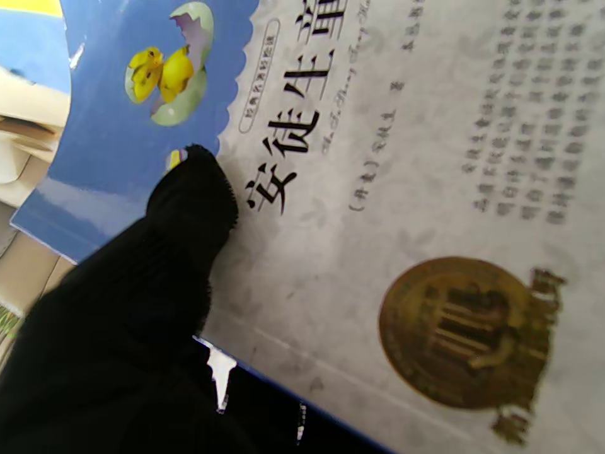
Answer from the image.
Between point (39, 285) and point (26, 48), what's the distance? (Unit: m) Roughly is fine. Tell me briefly.
The actual distance between point (39, 285) and point (26, 48) is close to 0.48 metres.
Order point (2, 126) and point (26, 48) by distance to the camera: which is closest? Tell me briefly.
In the depth comparison of point (2, 126) and point (26, 48), the closer one is point (26, 48).
Figure out the depth difference between point (39, 285) and the closer point (31, 53)
(Unit: m) Roughly is fine. Tell me briefly.
Seen from the camera, point (39, 285) lies further off than point (31, 53) by about 0.27 metres.
Checking: how far is point (29, 54) from point (2, 126)? (Unit: m) Roughly is fine. Tell me briefly.
The segment joining point (29, 54) and point (2, 126) has a length of 0.55 metres.
Is point (29, 54) more than 0.2 metres from where the picture was taken?
Yes
